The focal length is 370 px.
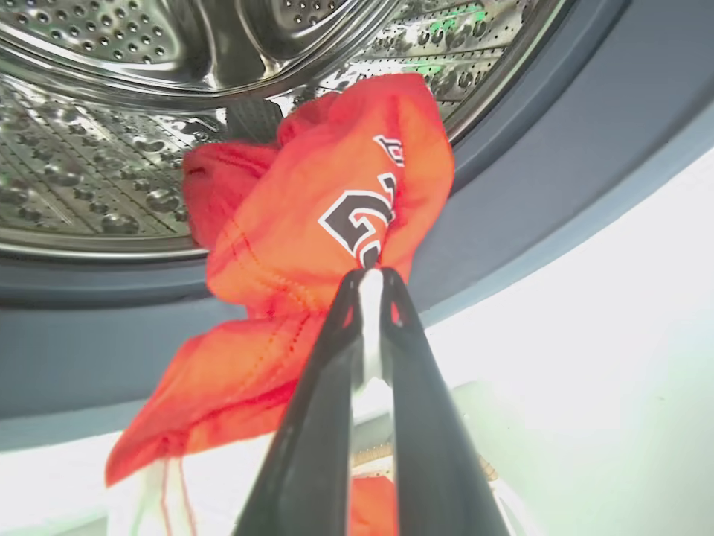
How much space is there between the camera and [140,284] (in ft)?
0.645

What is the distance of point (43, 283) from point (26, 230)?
0.034 metres

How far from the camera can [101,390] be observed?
150mm

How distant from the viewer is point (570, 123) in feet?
0.542

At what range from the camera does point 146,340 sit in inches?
6.89

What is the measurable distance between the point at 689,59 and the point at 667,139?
2.8cm

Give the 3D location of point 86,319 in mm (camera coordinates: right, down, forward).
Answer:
(-119, 23, 167)

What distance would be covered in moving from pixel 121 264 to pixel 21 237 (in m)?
0.043

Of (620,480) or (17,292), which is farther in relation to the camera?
(620,480)

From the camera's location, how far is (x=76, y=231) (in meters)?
0.201

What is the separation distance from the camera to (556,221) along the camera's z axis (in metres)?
0.165

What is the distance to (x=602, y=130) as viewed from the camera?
0.150m

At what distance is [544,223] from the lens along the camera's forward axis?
0.558 feet

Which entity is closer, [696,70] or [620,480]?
[696,70]

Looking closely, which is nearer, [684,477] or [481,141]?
[481,141]

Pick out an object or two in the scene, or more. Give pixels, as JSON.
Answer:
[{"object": "steel drum", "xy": [40, 149]}, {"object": "red jersey", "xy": [322, 216]}]

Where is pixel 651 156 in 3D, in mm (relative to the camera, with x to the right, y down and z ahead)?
(113, -43, 131)

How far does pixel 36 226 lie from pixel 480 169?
0.235m
